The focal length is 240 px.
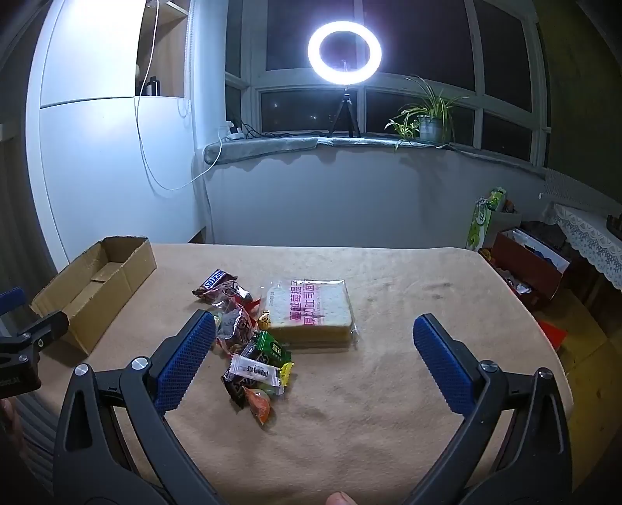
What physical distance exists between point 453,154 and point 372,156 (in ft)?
1.059

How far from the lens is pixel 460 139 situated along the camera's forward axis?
4.475 ft

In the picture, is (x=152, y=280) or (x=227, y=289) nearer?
(x=227, y=289)

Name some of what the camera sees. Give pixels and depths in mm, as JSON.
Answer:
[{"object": "white sachet", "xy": [255, 373], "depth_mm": 197}, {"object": "green carton", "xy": [485, 221], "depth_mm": 753}, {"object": "orange packet", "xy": [259, 404], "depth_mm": 165}, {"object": "green packet", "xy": [268, 346], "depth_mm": 232}, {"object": "wrapped bread slab", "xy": [308, 310], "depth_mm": 274}]

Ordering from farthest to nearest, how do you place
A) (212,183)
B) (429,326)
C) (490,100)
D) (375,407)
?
(490,100) → (212,183) → (375,407) → (429,326)

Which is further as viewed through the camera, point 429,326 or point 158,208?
point 158,208

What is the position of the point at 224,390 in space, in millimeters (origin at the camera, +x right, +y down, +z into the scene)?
(-90, 150, 204)

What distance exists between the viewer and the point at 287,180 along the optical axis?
83.0 centimetres

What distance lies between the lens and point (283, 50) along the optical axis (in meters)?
1.172

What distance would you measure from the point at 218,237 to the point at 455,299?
891 millimetres

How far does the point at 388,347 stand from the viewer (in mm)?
255

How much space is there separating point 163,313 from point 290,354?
0.207m

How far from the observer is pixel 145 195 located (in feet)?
1.818

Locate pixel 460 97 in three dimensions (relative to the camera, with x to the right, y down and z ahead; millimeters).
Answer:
(1033, -1027, 1178)

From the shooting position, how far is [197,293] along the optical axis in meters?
0.329

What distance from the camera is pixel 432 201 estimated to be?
829 millimetres

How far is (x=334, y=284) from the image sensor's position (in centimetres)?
30.9

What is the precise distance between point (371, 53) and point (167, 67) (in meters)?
0.774
